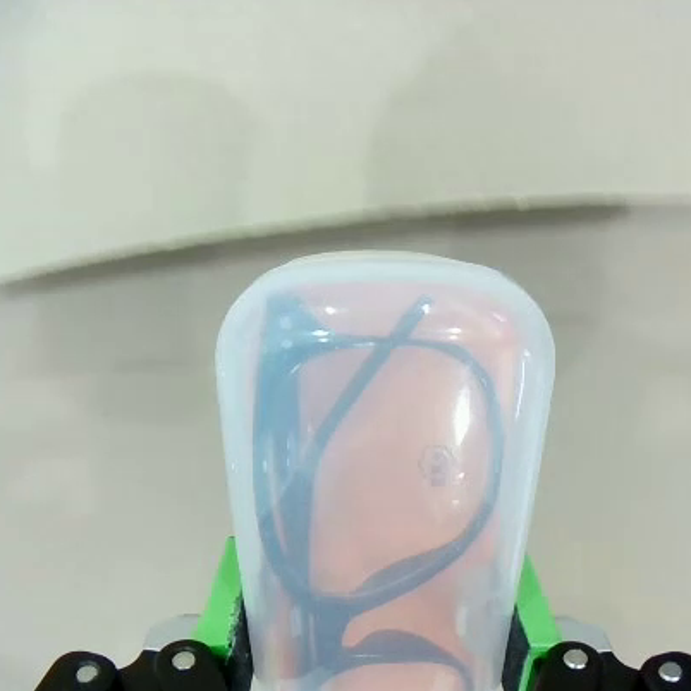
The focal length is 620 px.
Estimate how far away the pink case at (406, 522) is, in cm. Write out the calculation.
Actual span ≈ 5.6 cm
Opposite edges: (232, 522), (528, 522)
Span in pixels = 528 − 232 = 296 px
Depth = focal length × actual span / span in pixels = 620 × 5.6 / 296 = 11.7 cm
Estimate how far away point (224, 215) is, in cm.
21.1
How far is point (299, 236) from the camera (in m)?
0.253
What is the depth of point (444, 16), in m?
0.163
